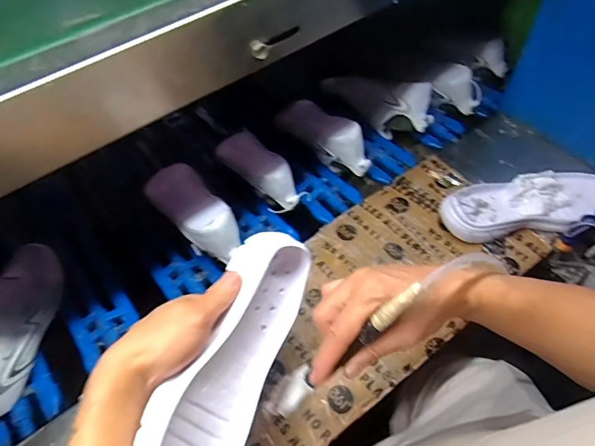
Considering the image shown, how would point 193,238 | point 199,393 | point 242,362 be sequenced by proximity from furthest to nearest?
point 193,238
point 242,362
point 199,393

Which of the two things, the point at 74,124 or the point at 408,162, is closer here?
the point at 74,124

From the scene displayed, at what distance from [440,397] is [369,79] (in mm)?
597

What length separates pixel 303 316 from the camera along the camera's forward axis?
60.5 cm

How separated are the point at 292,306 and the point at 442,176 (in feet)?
1.407

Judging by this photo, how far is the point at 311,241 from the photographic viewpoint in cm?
68.2

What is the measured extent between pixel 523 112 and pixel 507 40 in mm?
181

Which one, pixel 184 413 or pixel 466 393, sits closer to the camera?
pixel 184 413

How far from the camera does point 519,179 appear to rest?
67.9cm

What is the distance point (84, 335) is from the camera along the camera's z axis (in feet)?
2.124

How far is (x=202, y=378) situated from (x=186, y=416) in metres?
0.031

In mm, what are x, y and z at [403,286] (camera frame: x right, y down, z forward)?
(87, 52, 347)

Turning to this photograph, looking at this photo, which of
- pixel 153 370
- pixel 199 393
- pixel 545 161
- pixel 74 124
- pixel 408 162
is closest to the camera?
pixel 153 370

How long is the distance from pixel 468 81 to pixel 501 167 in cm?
19.9

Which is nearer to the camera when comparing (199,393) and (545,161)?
(199,393)

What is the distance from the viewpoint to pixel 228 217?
637 millimetres

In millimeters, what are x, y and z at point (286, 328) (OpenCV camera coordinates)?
(-11, 108, 435)

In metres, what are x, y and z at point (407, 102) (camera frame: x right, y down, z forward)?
(0.210, -0.230, 0.805)

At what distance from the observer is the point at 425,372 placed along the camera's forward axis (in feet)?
2.239

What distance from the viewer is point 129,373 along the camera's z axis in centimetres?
31.6

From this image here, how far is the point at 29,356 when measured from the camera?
0.600 meters

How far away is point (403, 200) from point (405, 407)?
333mm

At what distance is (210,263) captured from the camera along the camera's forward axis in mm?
703
